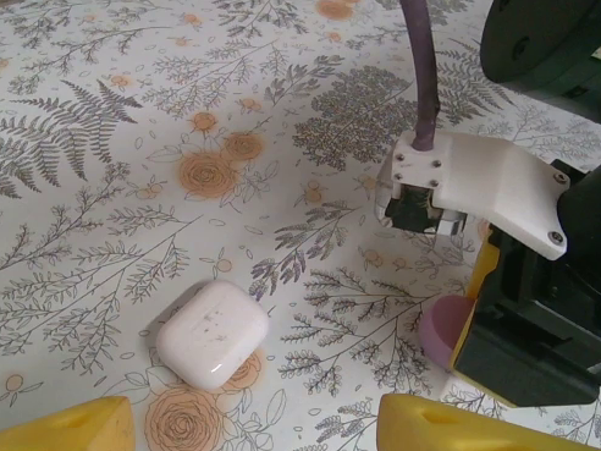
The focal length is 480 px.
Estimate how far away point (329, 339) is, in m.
0.279
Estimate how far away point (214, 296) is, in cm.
26.1
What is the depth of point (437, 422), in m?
0.078
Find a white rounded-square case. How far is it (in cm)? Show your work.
Pixel: (211, 334)
Edge pixels: (174, 373), (251, 297)
Size in pixels = sqrt((251 - 174)**2 + (373 - 297)**2) = 108 px
Actual size ~ 5.8 cm
Depth = focal length * actual size / size in pixels = 480 * 5.8 / 108 = 25.8 cm
